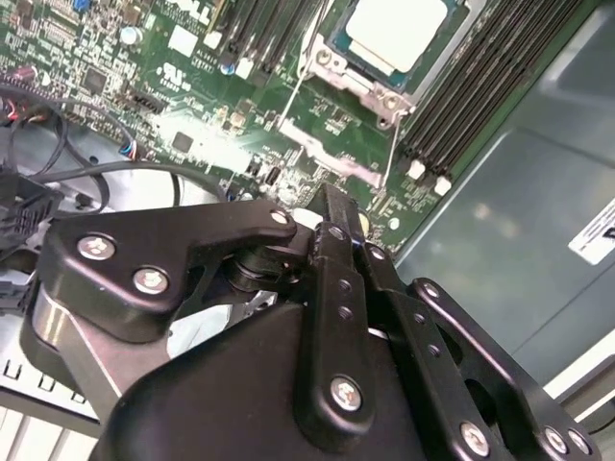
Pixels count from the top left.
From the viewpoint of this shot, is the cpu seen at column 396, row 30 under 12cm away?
no
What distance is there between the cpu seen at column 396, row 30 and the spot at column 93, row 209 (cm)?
23cm
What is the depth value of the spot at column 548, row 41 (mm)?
214mm
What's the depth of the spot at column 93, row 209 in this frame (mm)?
272mm
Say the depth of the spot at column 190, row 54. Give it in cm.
22cm
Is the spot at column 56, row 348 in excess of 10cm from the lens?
no
